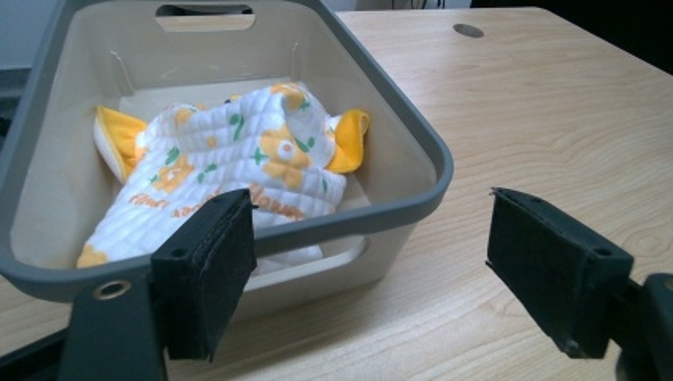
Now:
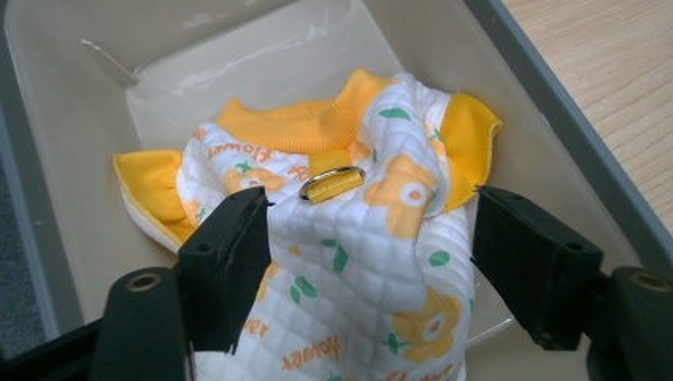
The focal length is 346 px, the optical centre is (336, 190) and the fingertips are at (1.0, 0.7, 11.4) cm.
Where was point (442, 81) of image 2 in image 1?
[341, 111]
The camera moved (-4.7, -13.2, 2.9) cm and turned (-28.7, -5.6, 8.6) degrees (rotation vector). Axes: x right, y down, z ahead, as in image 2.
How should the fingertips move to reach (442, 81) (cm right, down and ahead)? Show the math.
In image 1: (341, 111)
Lens distortion: small
Without the rotation = (341, 111) rotated by (28.7, 5.6, -8.6) degrees = (351, -120)
Parallax in y = -120 − 81 = -201 px
Pixels from centre = -120 − 190 = -310 px
Depth = (focal length × move down − pixels from centre × move ahead) / parallax = (346 × (-13.2) − (-310) × 2.9) / (-201) = (-4567.2 − (-899)) / (-201) = -3668.2 / (-201) = 18.2 cm
Right of the camera = (x − centre x) × depth / focal length = (442 − 336) × 18.2 / 346 = 5.6 cm
Down from the camera = (y − centre y) × depth / focal length = (81 − 190) × 18.2 / 346 = -5.7 cm
From the fingertips = (right, down, depth) − fingertips = (5.6, -5.7, 18.2) − (1.0, 0.7, 11.4) = (4.6, -6.4, 6.8) cm
Would the fingertips close on that exact spot? no
